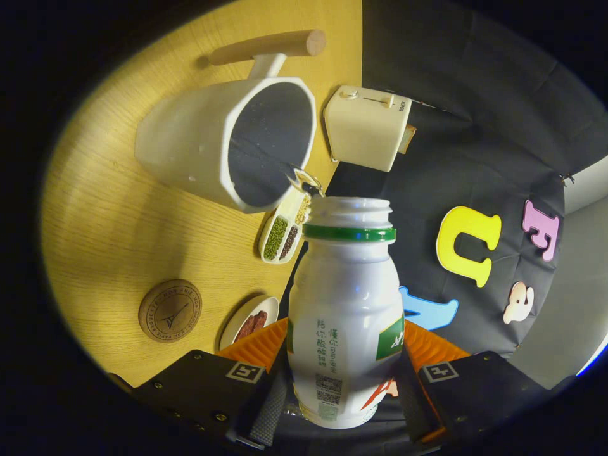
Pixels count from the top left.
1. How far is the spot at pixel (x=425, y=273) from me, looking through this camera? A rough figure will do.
57 centimeters
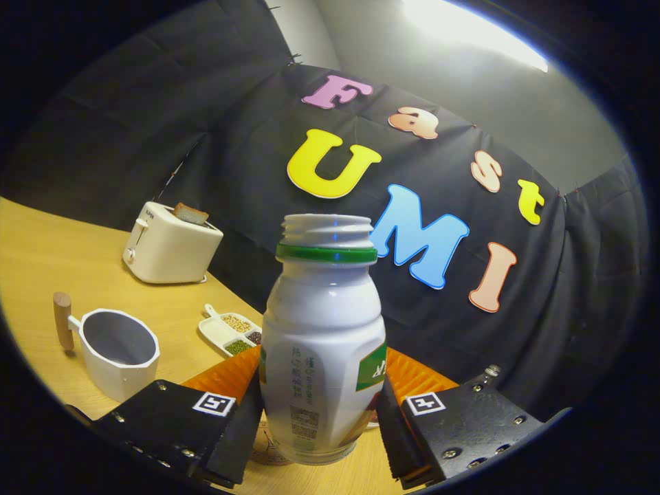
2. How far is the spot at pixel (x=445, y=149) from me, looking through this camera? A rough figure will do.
69 centimeters
